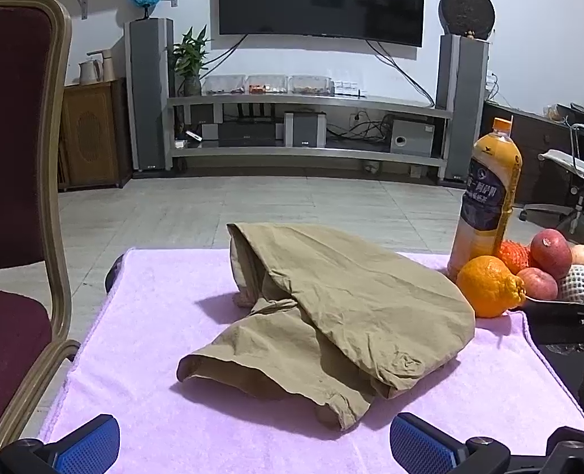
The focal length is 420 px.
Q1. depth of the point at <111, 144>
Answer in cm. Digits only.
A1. 212.3

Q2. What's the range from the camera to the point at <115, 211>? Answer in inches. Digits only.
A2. 75.1

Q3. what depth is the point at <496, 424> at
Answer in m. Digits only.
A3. 0.405

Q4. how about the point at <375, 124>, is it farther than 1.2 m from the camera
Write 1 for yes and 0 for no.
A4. 1

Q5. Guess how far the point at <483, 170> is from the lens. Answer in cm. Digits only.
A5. 60.0

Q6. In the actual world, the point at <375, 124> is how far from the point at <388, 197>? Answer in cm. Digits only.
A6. 56.3

